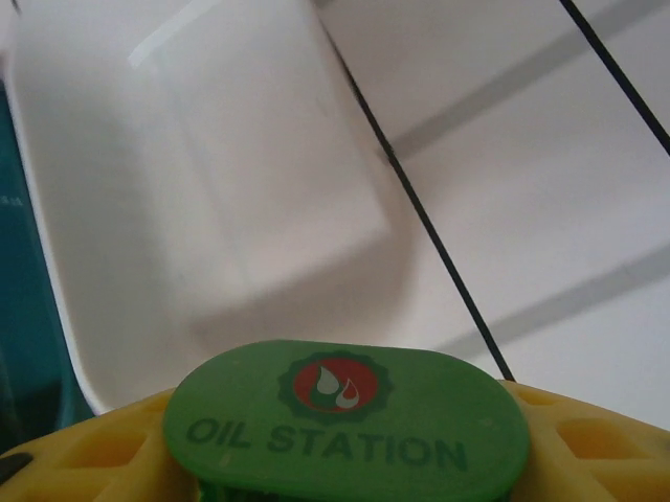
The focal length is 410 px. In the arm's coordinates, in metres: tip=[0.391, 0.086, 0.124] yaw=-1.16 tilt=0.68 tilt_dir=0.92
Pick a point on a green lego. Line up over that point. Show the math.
Green lego: pixel (345, 424)
Where the gripper would land: (343, 407)
Gap right in the image ≈ 0.011 m
Gap up in the image ≈ 0.005 m (measured in the arm's xy plane; from this camera angle, the point appears below the landing spot)
Image right, in the arm's axes = (cos(yaw), sin(yaw)) = (cos(-1.16), sin(-1.16)) = (0.399, -0.917)
Image up, in the arm's axes = (-sin(yaw), cos(yaw)) = (0.917, 0.399)
Move = gap right · image right + gap up · image up = 0.011 · (0.399, -0.917) + 0.005 · (0.917, 0.399) = (0.009, -0.008) m
Target = tip + move = (0.391, 0.086) + (0.009, -0.008) = (0.400, 0.078) m
Distance to move = √(0.009² + (-0.008)²) = 0.012 m
Lined up already (within 0.02 m)? 0.012 < 0.02, so yes
